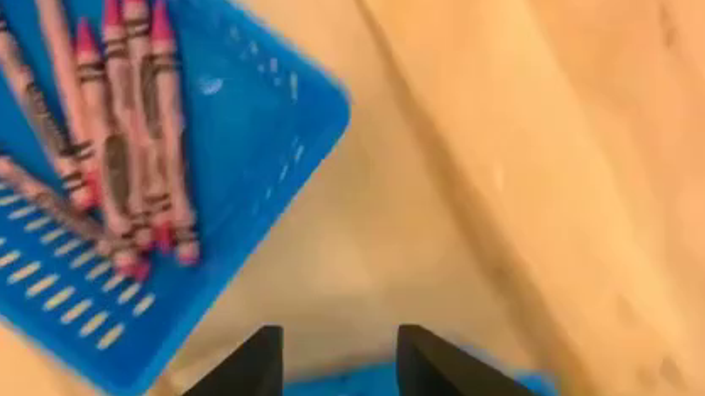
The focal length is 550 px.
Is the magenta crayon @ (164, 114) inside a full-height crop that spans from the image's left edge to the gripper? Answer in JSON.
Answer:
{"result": "yes"}
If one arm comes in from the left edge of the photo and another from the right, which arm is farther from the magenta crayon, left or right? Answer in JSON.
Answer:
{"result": "right"}
